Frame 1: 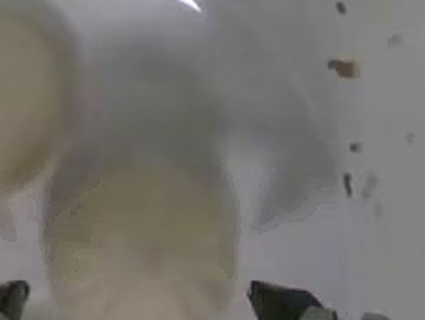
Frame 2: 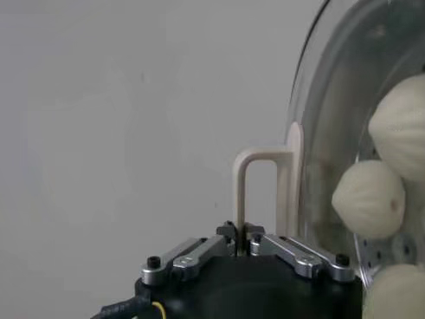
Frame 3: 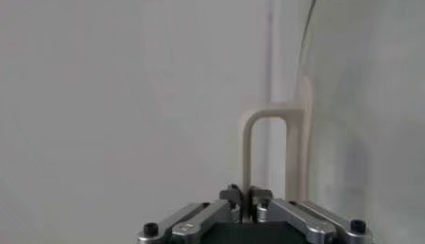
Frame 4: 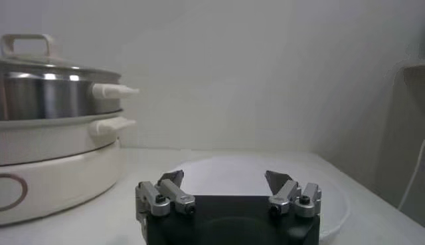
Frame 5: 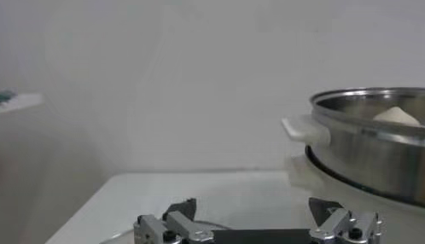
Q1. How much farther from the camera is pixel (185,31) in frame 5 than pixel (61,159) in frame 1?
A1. 38.9 cm

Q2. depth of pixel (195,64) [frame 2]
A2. around 51.1 cm

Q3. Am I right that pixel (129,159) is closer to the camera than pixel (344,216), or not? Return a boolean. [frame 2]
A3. false

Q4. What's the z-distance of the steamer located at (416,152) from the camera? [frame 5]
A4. around 22.0 cm

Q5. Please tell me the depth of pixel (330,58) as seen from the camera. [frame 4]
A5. around 66.5 cm

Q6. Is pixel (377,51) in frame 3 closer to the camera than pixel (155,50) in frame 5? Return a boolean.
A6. true

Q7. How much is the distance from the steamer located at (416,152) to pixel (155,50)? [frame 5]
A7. around 55.1 cm

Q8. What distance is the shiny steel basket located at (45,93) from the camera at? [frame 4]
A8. around 29.4 cm

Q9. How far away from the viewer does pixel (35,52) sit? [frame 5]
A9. around 67.4 cm

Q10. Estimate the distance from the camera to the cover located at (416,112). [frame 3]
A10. around 16.2 cm

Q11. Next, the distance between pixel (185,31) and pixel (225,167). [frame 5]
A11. around 33.0 cm

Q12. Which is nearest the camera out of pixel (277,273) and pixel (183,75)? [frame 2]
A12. pixel (277,273)

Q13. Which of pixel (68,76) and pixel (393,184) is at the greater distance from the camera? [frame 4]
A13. pixel (393,184)

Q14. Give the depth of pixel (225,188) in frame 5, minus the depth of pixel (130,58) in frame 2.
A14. 8.7 cm

